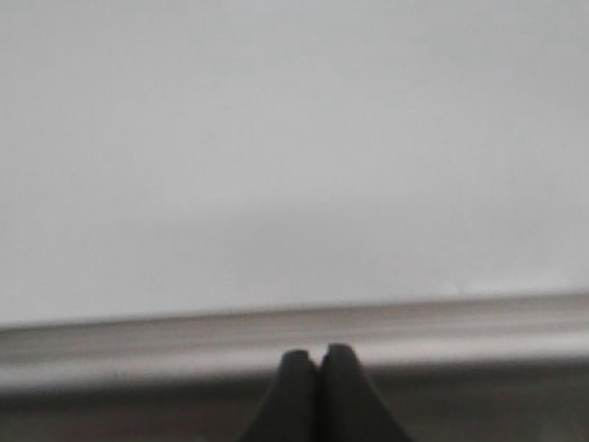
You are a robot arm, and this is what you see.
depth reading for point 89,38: 22 cm.
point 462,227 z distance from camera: 20 cm.
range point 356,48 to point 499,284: 8 cm.
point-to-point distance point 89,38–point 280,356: 12 cm.
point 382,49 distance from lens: 20 cm.
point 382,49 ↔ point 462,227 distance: 6 cm.
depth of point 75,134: 22 cm.
